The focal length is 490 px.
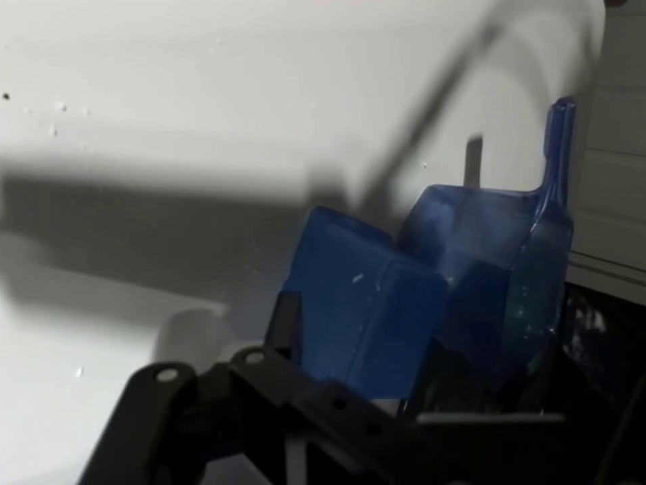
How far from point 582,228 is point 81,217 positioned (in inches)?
60.55

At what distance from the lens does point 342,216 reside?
214mm

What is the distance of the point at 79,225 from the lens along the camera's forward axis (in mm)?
145

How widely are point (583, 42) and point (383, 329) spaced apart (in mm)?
283

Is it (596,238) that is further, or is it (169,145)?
(596,238)

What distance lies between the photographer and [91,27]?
0.134 metres

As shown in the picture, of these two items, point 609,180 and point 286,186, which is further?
point 609,180

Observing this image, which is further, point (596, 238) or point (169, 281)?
point (596, 238)

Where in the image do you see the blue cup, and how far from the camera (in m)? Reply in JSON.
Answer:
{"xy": [367, 304], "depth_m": 0.183}

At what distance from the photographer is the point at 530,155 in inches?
12.83

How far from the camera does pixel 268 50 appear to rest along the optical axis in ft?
0.567

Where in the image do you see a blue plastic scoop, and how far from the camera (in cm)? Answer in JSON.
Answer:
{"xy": [488, 256], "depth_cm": 22.6}

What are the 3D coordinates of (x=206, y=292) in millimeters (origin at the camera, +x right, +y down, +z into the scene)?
(-42, 18, 181)

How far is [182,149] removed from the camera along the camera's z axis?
160 millimetres

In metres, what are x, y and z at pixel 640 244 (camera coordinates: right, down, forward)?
(0.855, 0.005, 1.295)

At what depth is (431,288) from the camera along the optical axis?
0.656 feet

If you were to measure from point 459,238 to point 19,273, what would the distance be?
17.8cm

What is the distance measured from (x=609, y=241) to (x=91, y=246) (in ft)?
4.925

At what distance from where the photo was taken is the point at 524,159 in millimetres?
322
